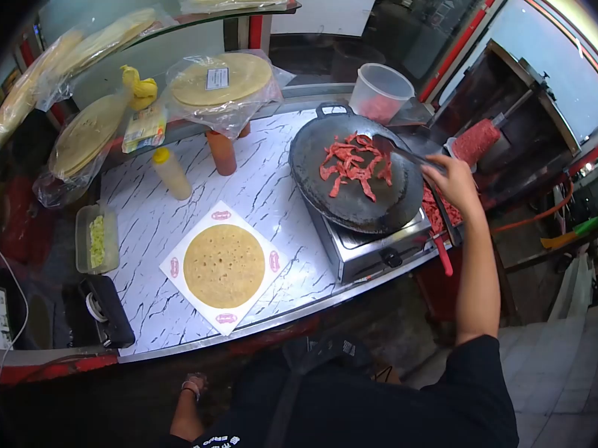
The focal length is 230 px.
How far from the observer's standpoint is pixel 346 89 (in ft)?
2.824

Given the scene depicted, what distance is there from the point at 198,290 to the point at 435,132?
1200 millimetres

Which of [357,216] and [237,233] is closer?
[357,216]

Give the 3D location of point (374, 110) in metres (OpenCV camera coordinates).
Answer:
(0.270, -0.418, 0.733)

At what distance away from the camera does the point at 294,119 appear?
2.442ft

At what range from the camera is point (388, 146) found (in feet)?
1.539

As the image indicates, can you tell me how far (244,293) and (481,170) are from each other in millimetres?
874

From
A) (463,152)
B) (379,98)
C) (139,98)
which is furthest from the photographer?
(379,98)

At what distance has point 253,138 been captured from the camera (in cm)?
68.5

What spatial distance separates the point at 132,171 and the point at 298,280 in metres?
0.634

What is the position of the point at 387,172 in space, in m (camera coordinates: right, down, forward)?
(0.212, -0.127, 0.518)

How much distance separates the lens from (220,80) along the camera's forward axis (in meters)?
0.396

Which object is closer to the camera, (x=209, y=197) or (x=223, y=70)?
(x=223, y=70)

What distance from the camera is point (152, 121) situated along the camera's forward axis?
34.2 centimetres

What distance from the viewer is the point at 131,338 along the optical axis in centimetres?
43.5

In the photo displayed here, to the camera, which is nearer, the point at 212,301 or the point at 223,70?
the point at 223,70

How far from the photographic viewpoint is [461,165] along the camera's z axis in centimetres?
33.4

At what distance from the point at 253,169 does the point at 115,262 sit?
501mm

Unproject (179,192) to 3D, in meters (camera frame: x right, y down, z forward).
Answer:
(-0.312, -0.083, 0.539)

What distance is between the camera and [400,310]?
156.5 cm

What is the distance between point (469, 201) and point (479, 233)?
2.34 inches

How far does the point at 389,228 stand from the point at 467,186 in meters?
0.197

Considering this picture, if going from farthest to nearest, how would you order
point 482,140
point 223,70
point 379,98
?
point 379,98 → point 482,140 → point 223,70
